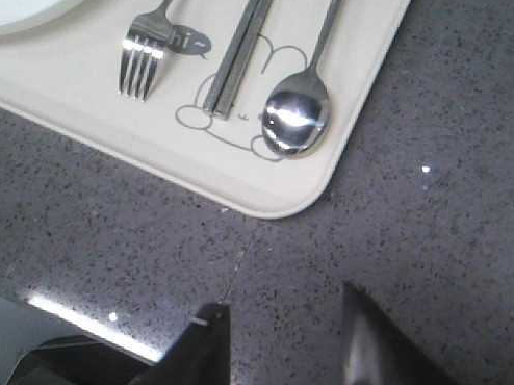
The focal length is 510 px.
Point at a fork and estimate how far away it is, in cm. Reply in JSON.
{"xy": [151, 32], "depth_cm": 29.8}
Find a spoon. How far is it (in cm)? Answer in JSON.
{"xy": [297, 110], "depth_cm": 28.5}
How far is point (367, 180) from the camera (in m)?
0.28
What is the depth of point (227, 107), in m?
0.29
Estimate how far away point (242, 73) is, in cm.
30.0
